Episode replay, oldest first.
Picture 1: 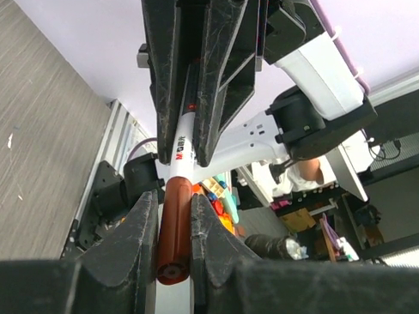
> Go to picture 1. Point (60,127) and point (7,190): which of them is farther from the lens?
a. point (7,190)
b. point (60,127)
b
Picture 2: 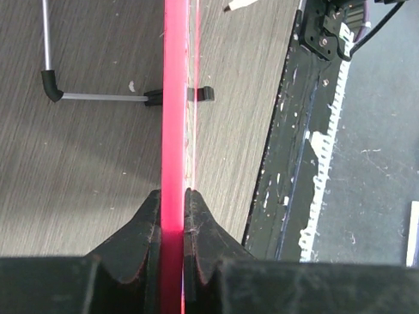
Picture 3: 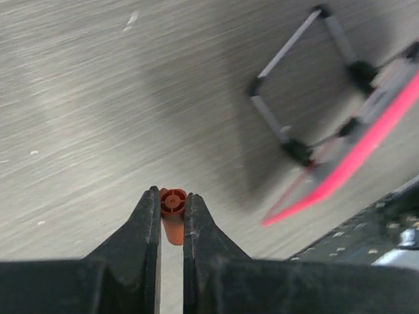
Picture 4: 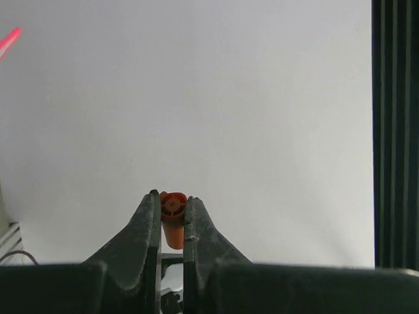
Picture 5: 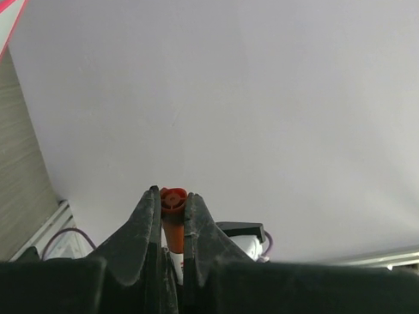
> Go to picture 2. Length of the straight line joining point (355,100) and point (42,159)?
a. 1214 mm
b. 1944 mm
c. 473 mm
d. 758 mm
c
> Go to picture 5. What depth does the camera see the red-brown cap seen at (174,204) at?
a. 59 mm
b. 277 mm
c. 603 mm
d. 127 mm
d
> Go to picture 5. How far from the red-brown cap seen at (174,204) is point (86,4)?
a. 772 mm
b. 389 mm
a
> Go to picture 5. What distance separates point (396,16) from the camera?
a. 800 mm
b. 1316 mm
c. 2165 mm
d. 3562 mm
a
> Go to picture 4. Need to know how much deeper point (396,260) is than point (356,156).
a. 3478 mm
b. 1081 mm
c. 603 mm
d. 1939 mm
d
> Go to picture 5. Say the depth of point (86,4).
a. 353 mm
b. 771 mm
b
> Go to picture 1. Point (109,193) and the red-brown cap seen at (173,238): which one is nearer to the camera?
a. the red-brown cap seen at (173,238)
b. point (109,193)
a
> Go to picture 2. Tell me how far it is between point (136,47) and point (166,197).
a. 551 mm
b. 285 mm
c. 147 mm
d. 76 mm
b
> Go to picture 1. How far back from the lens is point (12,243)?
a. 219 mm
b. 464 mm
b
